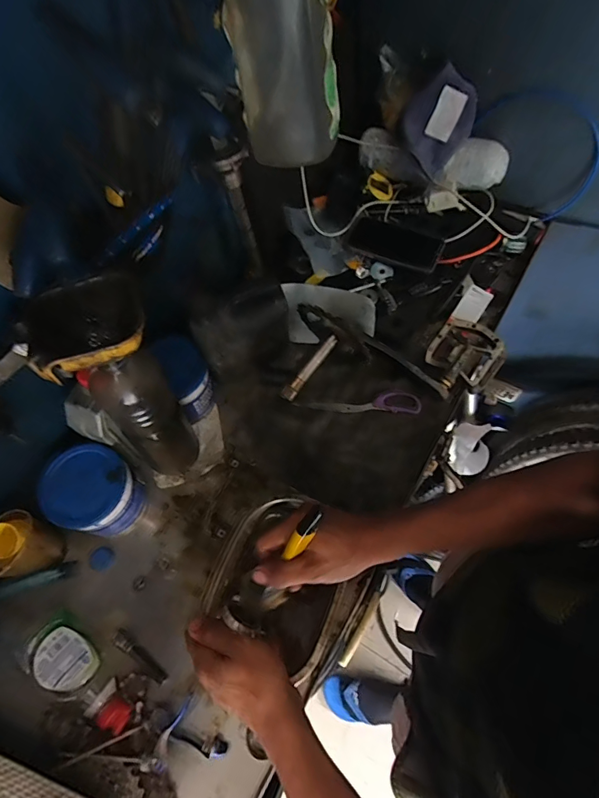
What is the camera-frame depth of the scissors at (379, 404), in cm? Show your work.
Opposite edges: (295, 402), (421, 404)
Real span parallel to the image plane ≈ 19.6 cm
Span in pixels = √((421 - 295)² + (404 - 402)²) = 126 px
Focal length ≈ 420 px
Depth = focal length · real span / span in pixels = 420 · 19.6 / 126 = 65.3 cm
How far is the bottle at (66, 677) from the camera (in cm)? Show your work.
Opposite edges: (31, 639), (135, 713)
Real span parallel to the image plane ≈ 14.7 cm
Span in pixels = √((135 - 31)² + (713 - 639)²) = 128 px
Depth = focal length · real span / span in pixels = 420 · 14.7 / 128 = 48.2 cm
